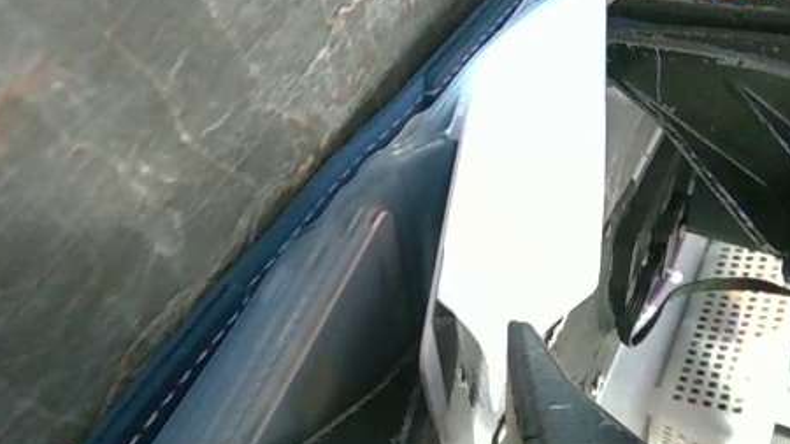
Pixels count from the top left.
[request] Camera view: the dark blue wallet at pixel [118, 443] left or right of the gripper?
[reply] left
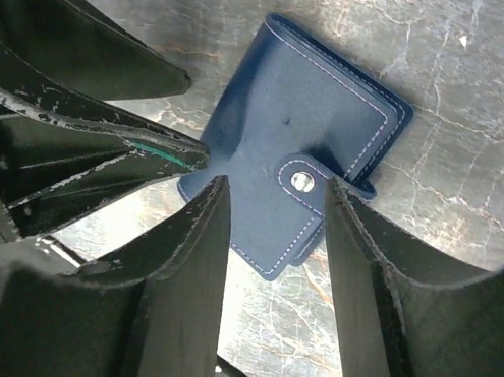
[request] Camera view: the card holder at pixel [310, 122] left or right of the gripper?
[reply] right
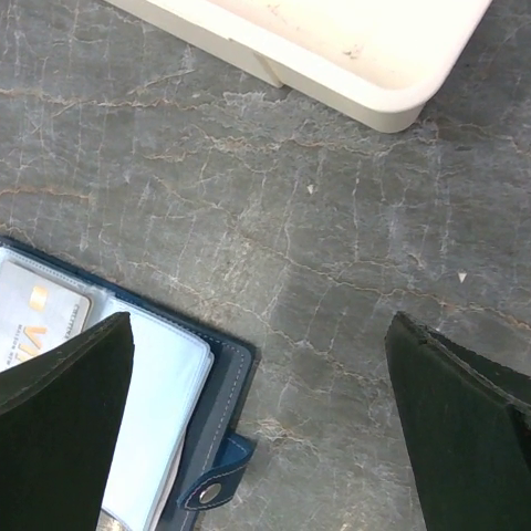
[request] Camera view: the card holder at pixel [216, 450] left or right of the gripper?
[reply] left
